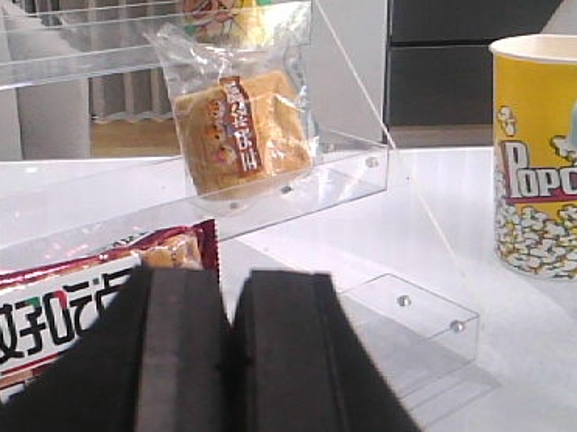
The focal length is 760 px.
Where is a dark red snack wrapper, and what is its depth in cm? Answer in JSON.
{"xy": [16, 320], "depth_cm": 33.1}
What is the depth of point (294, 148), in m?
0.494
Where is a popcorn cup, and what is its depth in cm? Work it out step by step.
Location: (551, 193)
Edge pixels: (566, 279), (576, 36)
Size in the image = √((576 − 566)² + (279 − 36)²) = 243 px
Actual size ≈ 19.9 cm
Depth = focal length × actual size ÷ size in the image = 760 × 19.9 ÷ 243 = 62.2 cm
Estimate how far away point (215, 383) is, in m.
0.089
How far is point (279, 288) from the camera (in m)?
0.107
